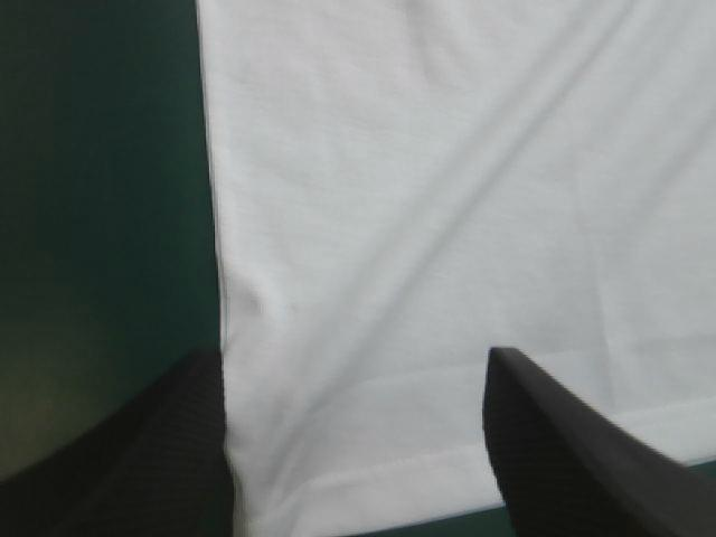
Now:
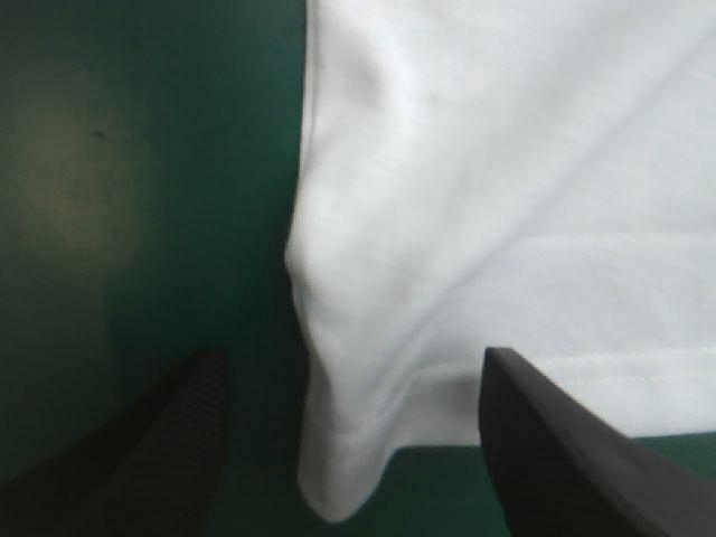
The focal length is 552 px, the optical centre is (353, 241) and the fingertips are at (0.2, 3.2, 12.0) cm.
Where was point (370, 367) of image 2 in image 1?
[265, 469]
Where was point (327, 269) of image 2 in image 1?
[237, 413]
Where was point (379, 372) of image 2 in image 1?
[272, 473]
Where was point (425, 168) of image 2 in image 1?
[291, 346]
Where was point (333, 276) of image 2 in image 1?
[241, 417]
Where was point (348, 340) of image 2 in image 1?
[250, 454]
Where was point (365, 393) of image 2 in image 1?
[265, 489]
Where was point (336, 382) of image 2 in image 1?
[245, 483]
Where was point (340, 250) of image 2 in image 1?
[245, 401]
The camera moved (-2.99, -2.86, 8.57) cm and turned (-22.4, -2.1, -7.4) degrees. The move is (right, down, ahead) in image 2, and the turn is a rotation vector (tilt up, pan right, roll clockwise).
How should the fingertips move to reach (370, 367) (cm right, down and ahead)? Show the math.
In image 1: (265, 469)
Lens distortion: small
With the camera's turn undone = (265, 469) rotated by (22.4, 2.1, 7.4) degrees = (278, 231)
Shift in y = 231 − 367 = -136 px
Pixels from centre = 231 − 241 = -10 px
Depth = (focal length × move down − pixels from centre × move ahead) / shift = (552 × (-2.86) − (-10) × 8.57) / (-136) = (-1578.72 − (-85.7)) / (-136) = -1493.02 / (-136) = 11.0 cm
Right of the camera = (x − centre x) × depth / focal length = (370 − 353) × 11.0 / 552 = 0.3 cm
Down from the camera = (y − centre y) × depth / focal length = (367 − 241) × 11.0 / 552 = 2.5 cm
From the fingertips = (right, down, depth) − fingertips = (0.3, 2.5, 11.0) − (0.2, 3.2, 12.0) = (0.1, -0.7, -1.0) cm
If I closed now, would that point be between the fingertips? yes
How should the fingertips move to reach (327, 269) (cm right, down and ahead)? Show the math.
In image 1: (237, 413)
Lens distortion: small
With the camera's turn undone = (237, 413) rotated by (22.4, 2.1, 7.4) degrees = (255, 178)
Shift in y = 178 − 269 = -91 px
Pixels from centre = 178 − 241 = -63 px
Depth = (focal length × move down − pixels from centre × move ahead) / shift = (552 × (-2.86) − (-63) × 8.57) / (-91) = (-1578.72 − (-539.91)) / (-91) = -1038.81 / (-91) = 11.4 cm
Right of the camera = (x − centre x) × depth / focal length = (327 − 353) × 11.4 / 552 = -0.5 cm
Down from the camera = (y − centre y) × depth / focal length = (269 − 241) × 11.4 / 552 = 0.6 cm
From the fingertips = (right, down, depth) − fingertips = (-0.5, 0.6, 11.4) − (0.2, 3.2, 12.0) = (-0.7, -2.6, -0.6) cm
If I closed now, would that point be between the fingertips? no
